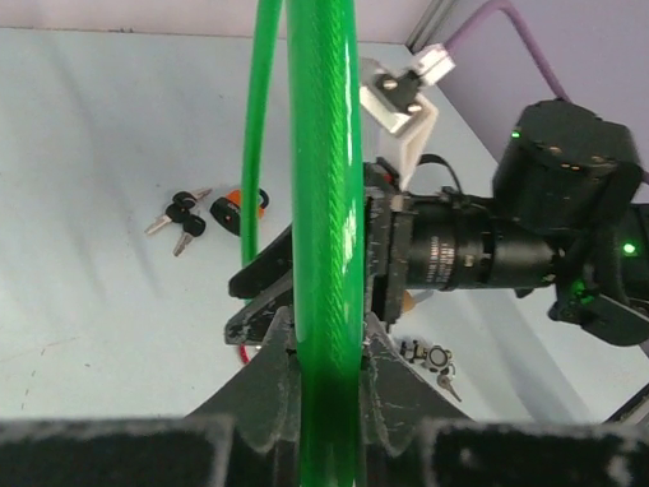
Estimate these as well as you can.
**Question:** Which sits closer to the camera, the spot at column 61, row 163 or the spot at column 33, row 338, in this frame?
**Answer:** the spot at column 33, row 338

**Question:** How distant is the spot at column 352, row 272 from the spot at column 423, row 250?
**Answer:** 22.5cm

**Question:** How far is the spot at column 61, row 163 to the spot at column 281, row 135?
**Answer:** 27.0cm

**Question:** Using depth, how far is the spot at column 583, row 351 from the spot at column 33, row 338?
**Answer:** 65.8cm

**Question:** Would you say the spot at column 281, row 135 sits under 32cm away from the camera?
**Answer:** no

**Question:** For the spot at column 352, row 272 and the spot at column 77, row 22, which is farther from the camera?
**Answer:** the spot at column 77, row 22

